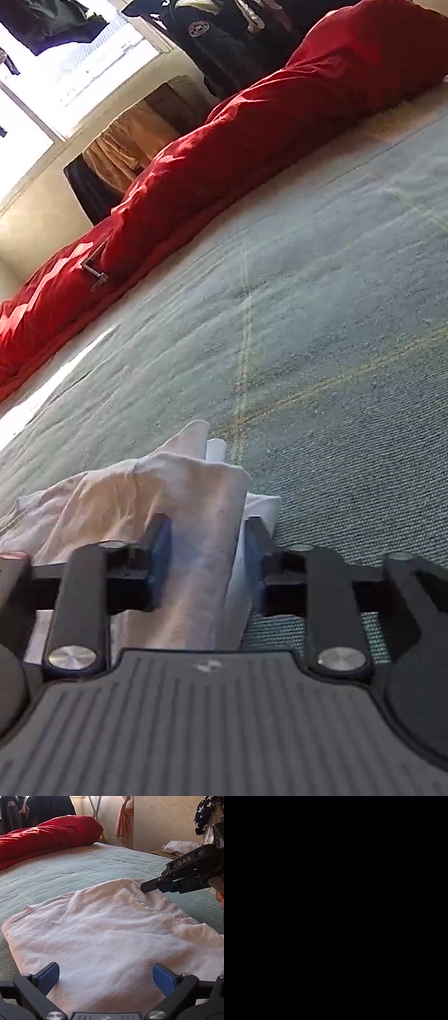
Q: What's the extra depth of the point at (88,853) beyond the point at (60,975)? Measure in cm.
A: 58.9cm
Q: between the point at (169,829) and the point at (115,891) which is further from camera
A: the point at (169,829)
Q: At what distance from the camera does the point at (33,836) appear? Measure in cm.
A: 71.2cm
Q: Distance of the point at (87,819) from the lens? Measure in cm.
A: 89.5cm
